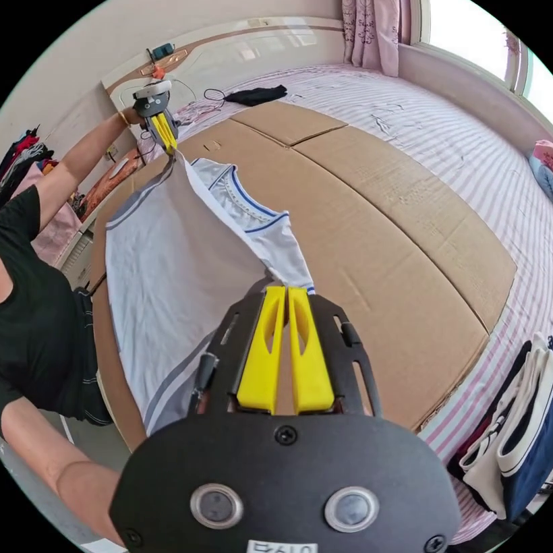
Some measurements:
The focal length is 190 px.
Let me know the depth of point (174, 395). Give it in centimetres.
approximately 26.8 centimetres

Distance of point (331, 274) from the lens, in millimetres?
approximately 321 millimetres

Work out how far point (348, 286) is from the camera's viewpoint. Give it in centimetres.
approximately 30.6 centimetres

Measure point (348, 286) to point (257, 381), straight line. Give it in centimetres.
approximately 27.6 centimetres

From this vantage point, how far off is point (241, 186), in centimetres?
approximately 44.7 centimetres

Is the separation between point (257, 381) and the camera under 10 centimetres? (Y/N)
Y

